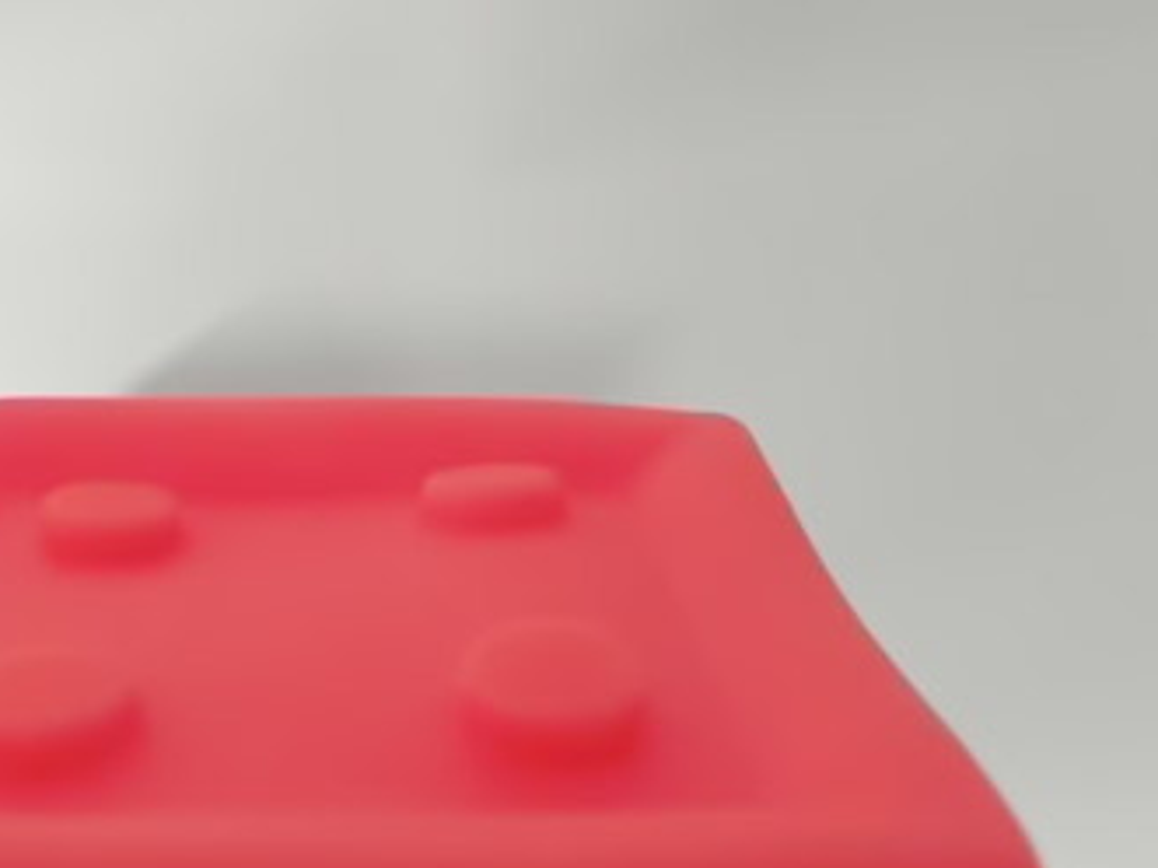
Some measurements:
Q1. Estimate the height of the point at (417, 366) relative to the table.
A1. 0.0 centimeters

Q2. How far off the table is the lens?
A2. 22.1 centimeters

